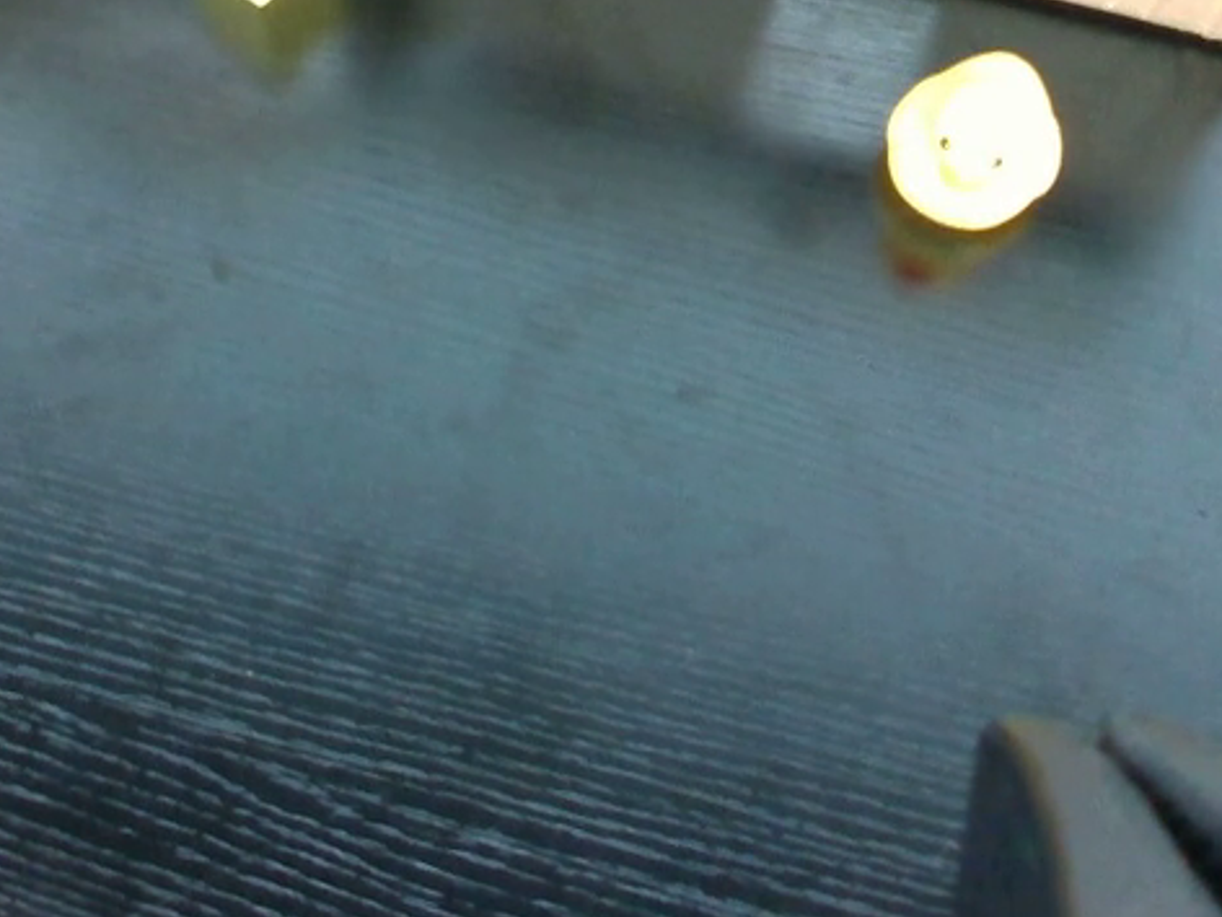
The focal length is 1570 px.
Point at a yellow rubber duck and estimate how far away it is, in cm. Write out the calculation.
Position in the image: (972, 130)
Endpoints: (938, 73), (1011, 219)
Apparent span = √((1011 - 938)² + (219 - 73)²) = 163 px
Actual span ≈ 4.6 cm
Depth = focal length · actual span / apparent span = 1570 · 4.6 / 163 = 44.3 cm
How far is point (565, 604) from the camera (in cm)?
41.1
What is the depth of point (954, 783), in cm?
39.5
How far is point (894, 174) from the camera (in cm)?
45.4
